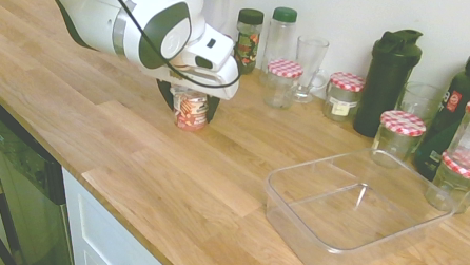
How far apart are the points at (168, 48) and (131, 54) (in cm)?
5.3
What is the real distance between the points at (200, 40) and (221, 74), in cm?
6.5
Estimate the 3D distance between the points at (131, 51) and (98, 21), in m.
0.06
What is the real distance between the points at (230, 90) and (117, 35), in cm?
23.1
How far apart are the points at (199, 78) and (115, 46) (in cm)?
19.3
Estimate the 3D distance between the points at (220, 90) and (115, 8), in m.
0.24
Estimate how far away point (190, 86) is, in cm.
77.0
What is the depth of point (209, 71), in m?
0.70
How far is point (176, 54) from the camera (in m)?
0.61
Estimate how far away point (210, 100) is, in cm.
78.9
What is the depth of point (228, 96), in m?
0.74
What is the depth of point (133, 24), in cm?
56.0
